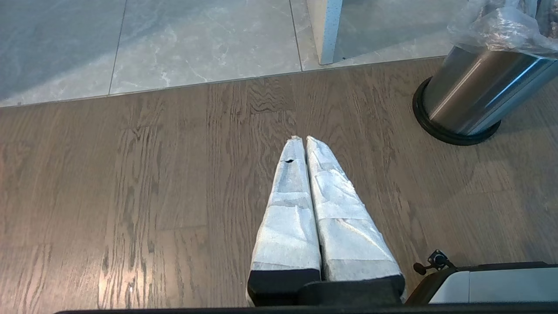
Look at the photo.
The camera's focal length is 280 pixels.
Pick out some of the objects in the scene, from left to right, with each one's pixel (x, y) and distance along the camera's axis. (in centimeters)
1. metal trash can: [465, 102], 64.9 cm
2. clear plastic bag: [529, 27], 47.5 cm

